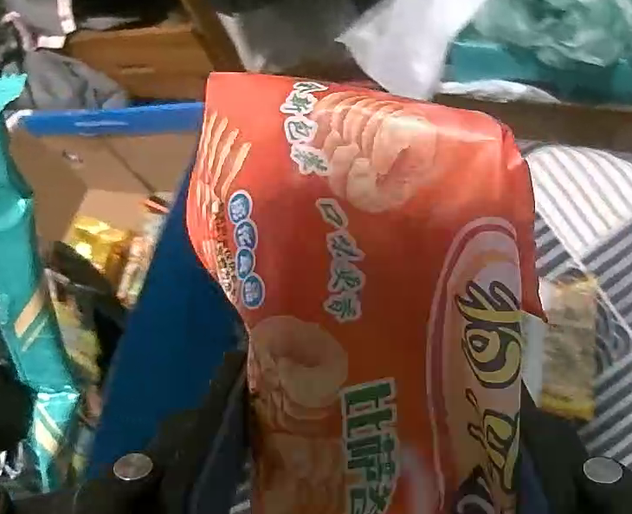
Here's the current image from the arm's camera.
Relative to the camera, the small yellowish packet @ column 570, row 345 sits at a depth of 27 centimeters.
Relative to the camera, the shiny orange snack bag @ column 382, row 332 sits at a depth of 9 centimeters.
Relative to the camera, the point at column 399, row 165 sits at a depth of 9 centimeters.
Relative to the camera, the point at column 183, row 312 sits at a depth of 31 centimeters.
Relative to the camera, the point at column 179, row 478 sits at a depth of 8 centimeters.
